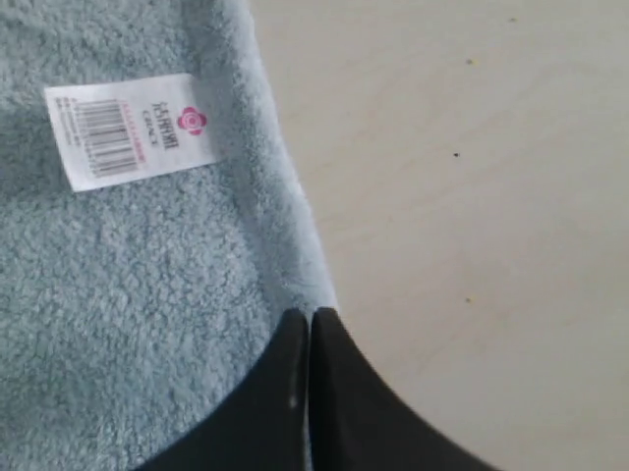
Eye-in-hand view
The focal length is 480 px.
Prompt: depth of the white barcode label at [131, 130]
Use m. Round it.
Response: The depth is 0.16 meters.

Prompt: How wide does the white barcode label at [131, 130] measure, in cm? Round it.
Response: Maybe 3 centimeters.

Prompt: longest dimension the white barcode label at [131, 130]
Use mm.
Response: Looks like 47 millimeters.

